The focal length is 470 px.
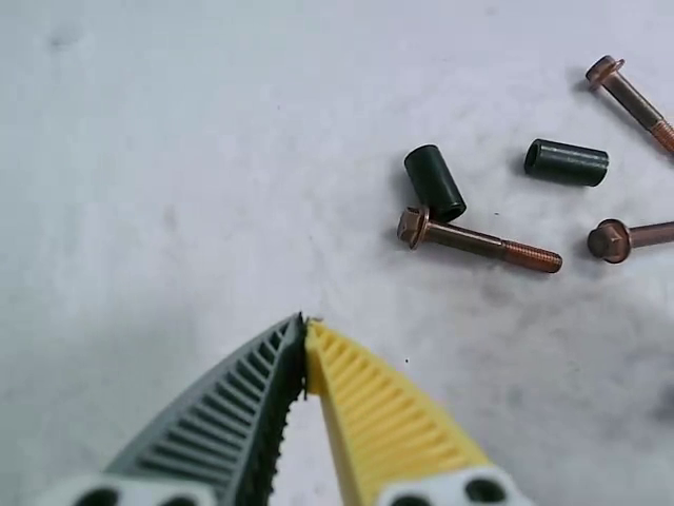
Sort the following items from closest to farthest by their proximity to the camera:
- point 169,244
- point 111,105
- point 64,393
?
point 64,393, point 169,244, point 111,105

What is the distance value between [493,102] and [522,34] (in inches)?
2.27

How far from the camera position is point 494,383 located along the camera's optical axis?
7.62 inches

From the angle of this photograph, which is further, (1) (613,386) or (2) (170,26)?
(2) (170,26)

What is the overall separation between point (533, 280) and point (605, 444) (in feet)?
0.23

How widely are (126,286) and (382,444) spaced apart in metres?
0.15

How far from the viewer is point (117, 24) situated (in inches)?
10.25

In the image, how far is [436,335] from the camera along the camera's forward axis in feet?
0.66

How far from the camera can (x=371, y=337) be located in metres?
0.20

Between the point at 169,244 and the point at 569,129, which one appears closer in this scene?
the point at 169,244

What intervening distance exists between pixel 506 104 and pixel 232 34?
15.4 cm

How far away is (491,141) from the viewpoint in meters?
0.24

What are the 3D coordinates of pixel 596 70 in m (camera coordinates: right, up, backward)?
(0.136, 0.096, -0.251)

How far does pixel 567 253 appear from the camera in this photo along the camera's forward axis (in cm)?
22.0

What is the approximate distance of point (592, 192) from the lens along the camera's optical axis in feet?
0.77

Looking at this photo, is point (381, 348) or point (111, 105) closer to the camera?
point (381, 348)

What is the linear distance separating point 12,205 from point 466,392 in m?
0.21

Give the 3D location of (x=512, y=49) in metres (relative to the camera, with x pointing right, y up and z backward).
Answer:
(0.098, 0.116, -0.271)

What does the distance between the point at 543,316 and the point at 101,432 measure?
0.600 feet

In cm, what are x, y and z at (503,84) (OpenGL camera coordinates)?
(9.0, 9.1, -25.9)

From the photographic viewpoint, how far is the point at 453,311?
205mm

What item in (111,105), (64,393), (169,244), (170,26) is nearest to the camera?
(64,393)

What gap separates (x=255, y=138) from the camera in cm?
23.5
